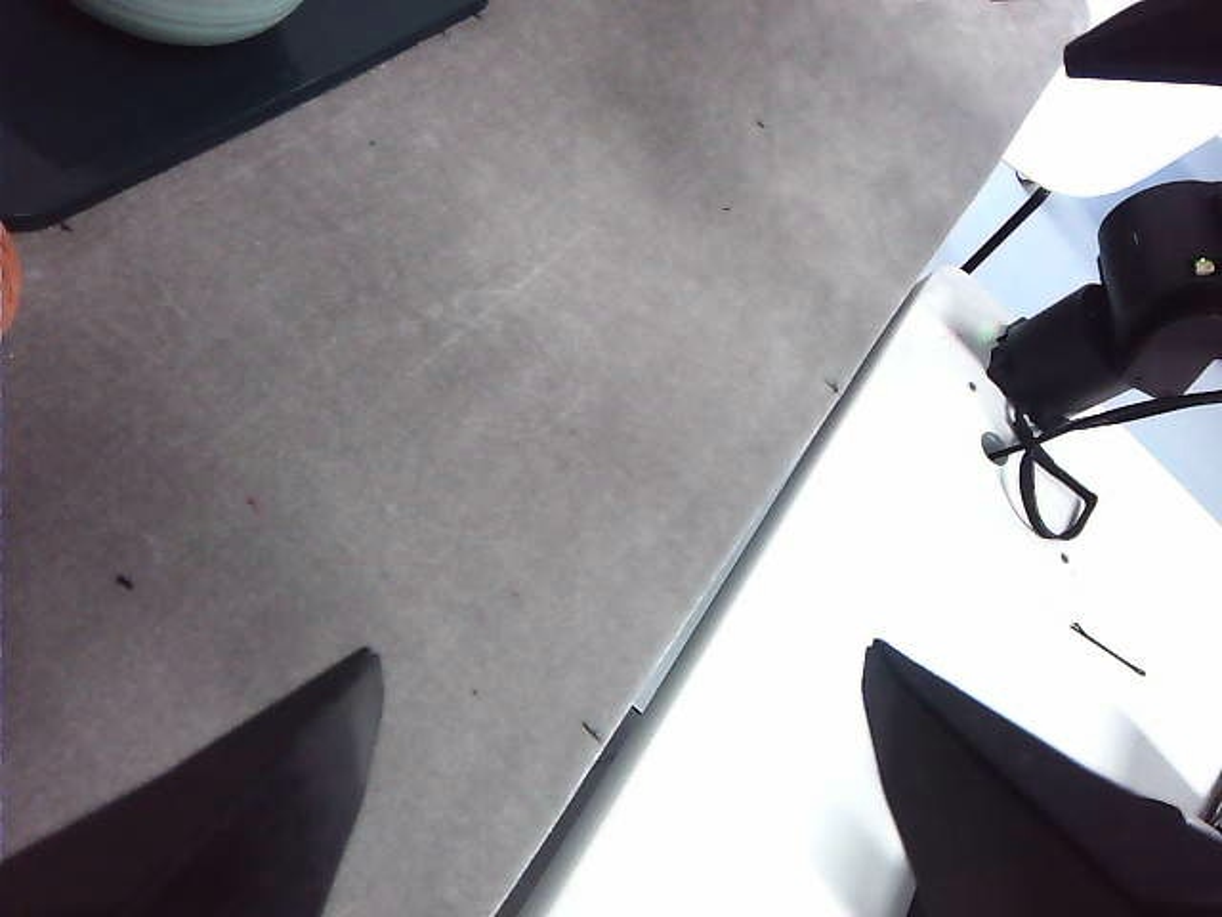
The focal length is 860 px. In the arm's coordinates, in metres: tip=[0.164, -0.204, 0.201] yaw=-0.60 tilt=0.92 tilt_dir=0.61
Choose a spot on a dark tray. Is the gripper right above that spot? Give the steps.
Dark tray: at (104, 109)
Where the gripper would land: (384, 804)
Offset right in the image ≈ -0.129 m
Offset up in the image ≈ 0.218 m
Image right, in the arm's axes = (cos(yaw), sin(yaw)) = (cos(-0.60), sin(-0.60)) = (0.825, -0.565)
Image up, in the arm's axes = (-sin(yaw), cos(yaw)) = (0.565, 0.825)
Move = offset right · image right + offset up · image up = -0.129 · (0.825, -0.565) + 0.218 · (0.565, 0.825) = (0.017, 0.253) m
New position = tip + move = (0.164, -0.204) + (0.017, 0.253) = (0.181, 0.049) m
Distance to move = √(0.017² + 0.253²) = 0.254 m
Lined up (within 0.02 m)? 0.254 ≥ 0.02, so no
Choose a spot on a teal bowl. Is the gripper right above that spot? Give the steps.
Teal bowl: at (210, 29)
Where the gripper would land: (384, 804)
Offset right in the image ≈ -0.100 m
Offset up in the image ≈ 0.244 m
Image right, in the arm's axes = (cos(yaw), sin(yaw)) = (cos(-0.60), sin(-0.60)) = (0.825, -0.565)
Image up, in the arm's axes = (-sin(yaw), cos(yaw)) = (0.565, 0.825)
Move = offset right · image right + offset up · image up = -0.100 · (0.825, -0.565) + 0.244 · (0.565, 0.825) = (0.055, 0.258) m
New position = tip + move = (0.164, -0.204) + (0.055, 0.258) = (0.219, 0.054) m
Distance to move = √(0.055² + 0.258²) = 0.264 m
Lined up (within 0.02 m)? 0.264 ≥ 0.02, so no
